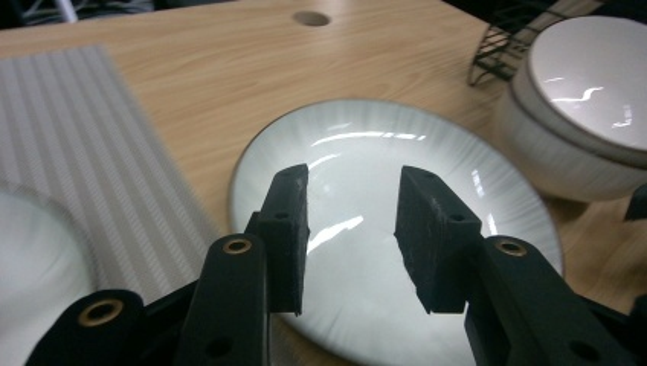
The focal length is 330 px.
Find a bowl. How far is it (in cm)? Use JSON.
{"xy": [574, 95], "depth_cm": 20.6}
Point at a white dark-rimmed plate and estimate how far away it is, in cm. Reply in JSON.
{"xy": [356, 139], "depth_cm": 24.3}
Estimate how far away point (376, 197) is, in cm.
22.3
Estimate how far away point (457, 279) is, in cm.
7.8
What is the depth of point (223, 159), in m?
0.242
